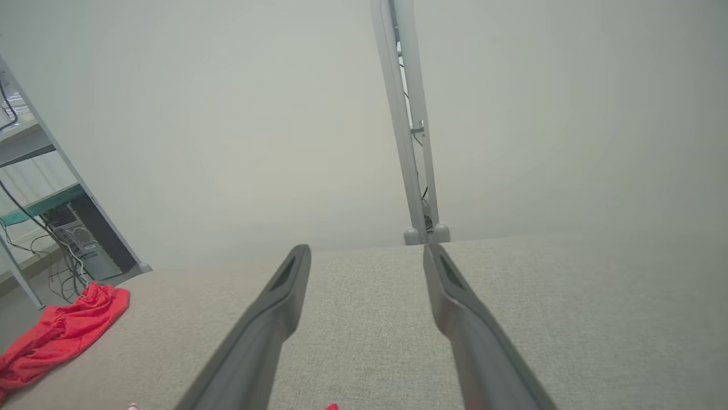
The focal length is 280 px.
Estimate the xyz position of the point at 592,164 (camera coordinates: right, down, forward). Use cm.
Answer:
(46.7, -13.0, 56.3)

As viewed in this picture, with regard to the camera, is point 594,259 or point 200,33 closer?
point 594,259

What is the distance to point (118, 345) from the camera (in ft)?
1.245

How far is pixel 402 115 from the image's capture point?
59.6 centimetres

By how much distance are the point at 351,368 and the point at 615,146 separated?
2.119ft

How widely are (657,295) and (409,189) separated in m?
0.477

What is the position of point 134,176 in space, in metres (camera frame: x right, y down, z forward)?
(-0.675, -0.152, 0.811)

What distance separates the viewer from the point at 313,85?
23.45 inches

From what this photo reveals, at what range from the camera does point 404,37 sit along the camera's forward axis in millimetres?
527

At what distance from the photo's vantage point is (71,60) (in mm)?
662

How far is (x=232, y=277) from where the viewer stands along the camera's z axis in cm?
47.9

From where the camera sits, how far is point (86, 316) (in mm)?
441

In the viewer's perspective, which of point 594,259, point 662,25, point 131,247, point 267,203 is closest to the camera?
point 594,259

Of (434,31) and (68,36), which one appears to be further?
(68,36)

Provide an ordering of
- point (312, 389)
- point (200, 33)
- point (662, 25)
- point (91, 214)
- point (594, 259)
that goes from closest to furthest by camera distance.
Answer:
1. point (312, 389)
2. point (594, 259)
3. point (662, 25)
4. point (200, 33)
5. point (91, 214)

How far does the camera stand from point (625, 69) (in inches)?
18.57

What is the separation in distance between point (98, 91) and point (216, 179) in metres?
0.362

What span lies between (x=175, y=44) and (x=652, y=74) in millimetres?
942

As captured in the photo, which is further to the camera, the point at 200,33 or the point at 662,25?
the point at 200,33

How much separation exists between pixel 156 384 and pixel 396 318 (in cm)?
27.3

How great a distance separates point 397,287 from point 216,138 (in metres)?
0.615

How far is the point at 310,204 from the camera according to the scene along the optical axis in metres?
0.745

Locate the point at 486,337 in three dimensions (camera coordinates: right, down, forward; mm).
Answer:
(29, 26, 66)
